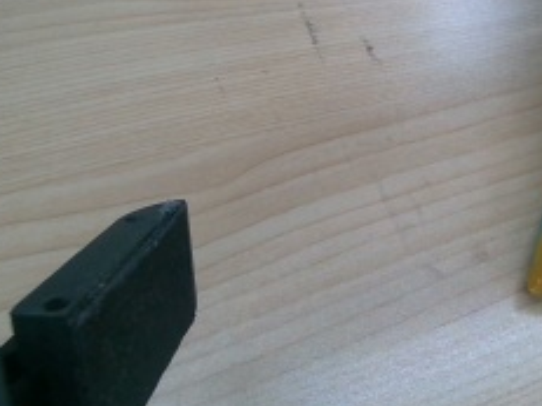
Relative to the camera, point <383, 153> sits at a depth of 179 millimeters.
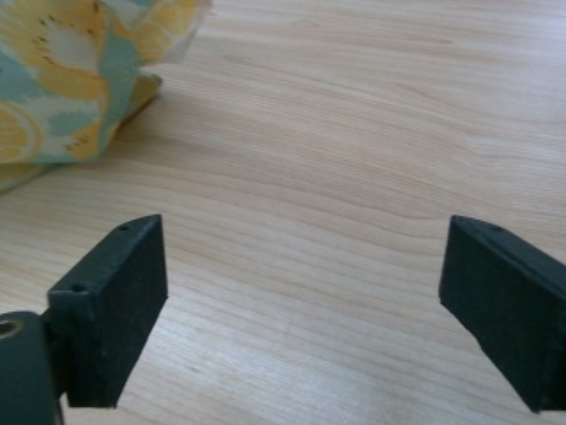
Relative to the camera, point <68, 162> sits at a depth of 189 millimeters.
